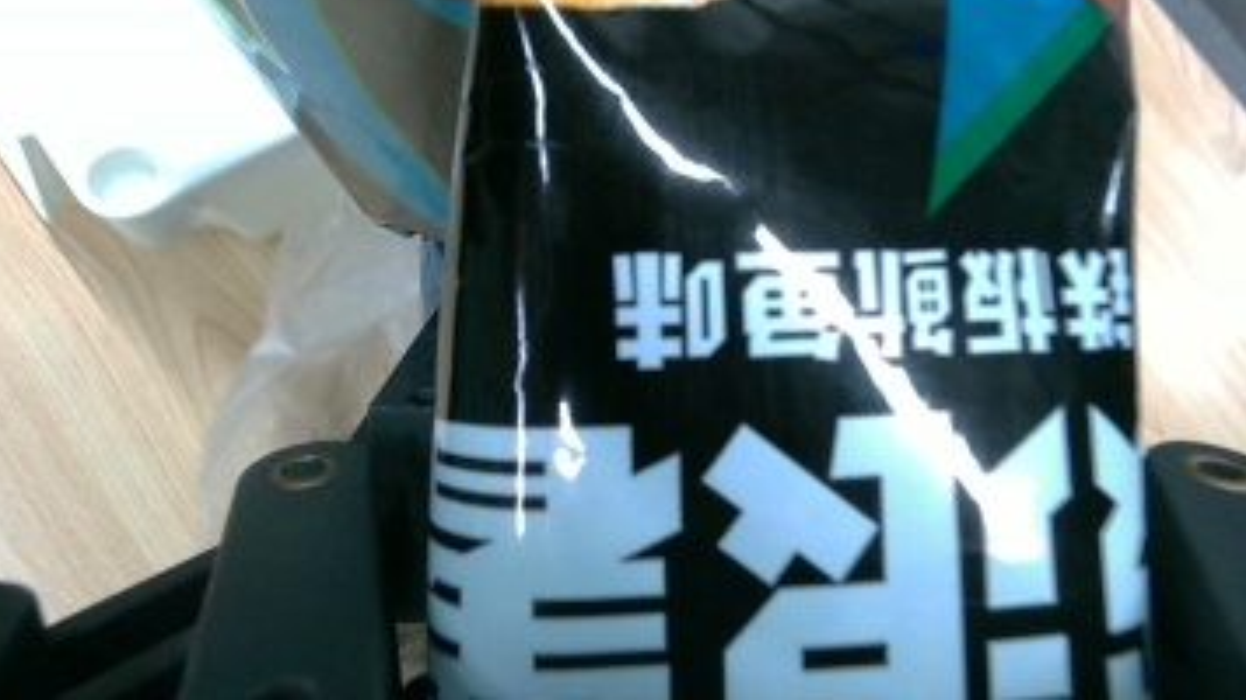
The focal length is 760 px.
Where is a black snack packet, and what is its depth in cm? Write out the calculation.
Location: (789, 488)
Opposite edges: (446, 304), (1132, 298)
Apparent span = √((1132 − 446)² + (304 − 298)²) = 686 px
Real span ≈ 5.7 cm
Depth = focal length × real span / apparent span = 760 × 5.7 / 686 = 6.3 cm
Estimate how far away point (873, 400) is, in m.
0.060
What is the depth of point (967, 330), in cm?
6.1
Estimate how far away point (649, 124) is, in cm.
6.1
